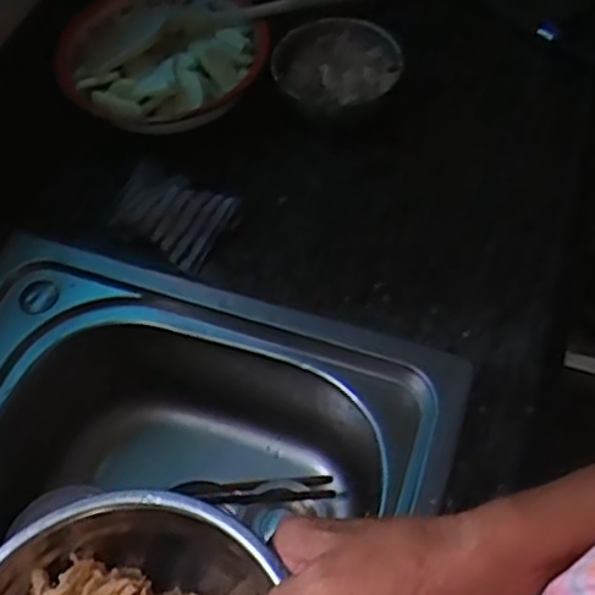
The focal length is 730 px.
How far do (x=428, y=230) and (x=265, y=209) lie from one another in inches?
5.72

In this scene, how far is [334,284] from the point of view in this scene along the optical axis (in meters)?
0.620

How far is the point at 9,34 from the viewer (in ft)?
2.114

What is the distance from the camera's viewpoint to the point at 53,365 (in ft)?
2.103

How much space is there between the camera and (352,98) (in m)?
0.682

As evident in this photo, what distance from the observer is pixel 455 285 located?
2.012ft

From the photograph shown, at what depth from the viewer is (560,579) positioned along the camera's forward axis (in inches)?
12.79

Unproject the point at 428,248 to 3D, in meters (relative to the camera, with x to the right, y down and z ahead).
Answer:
(0.113, -0.043, 0.640)

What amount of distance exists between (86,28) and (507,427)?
22.15 inches

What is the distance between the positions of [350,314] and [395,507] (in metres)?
0.155

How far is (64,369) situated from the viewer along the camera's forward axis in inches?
25.49

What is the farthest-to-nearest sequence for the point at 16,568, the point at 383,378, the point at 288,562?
the point at 383,378 > the point at 16,568 > the point at 288,562

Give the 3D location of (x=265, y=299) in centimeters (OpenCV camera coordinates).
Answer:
(-2.7, 0.2, 62.4)

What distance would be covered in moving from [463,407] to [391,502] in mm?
91

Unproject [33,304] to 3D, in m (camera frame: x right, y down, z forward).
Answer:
(-0.232, 0.006, 0.636)

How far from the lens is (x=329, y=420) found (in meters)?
0.677

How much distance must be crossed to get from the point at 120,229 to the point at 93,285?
56mm

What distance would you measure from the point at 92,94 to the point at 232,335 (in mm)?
266

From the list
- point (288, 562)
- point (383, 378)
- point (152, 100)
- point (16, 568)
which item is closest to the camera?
point (288, 562)

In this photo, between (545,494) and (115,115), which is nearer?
(545,494)

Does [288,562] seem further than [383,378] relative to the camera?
No

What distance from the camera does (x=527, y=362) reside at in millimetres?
584

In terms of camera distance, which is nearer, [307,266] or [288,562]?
[288,562]
